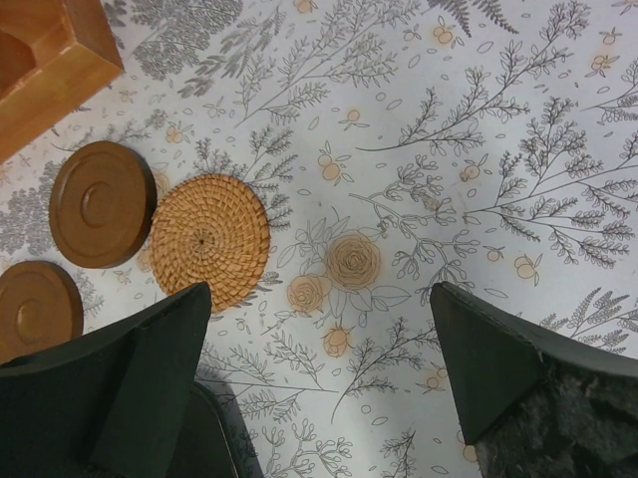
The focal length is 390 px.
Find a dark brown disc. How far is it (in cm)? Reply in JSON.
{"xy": [103, 203], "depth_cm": 33.0}
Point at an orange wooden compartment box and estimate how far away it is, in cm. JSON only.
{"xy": [41, 80], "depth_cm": 31.4}
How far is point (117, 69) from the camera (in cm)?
33.6
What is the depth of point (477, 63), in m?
0.251
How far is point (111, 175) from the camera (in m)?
0.327
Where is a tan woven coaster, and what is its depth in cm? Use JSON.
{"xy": [209, 231], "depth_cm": 29.7}
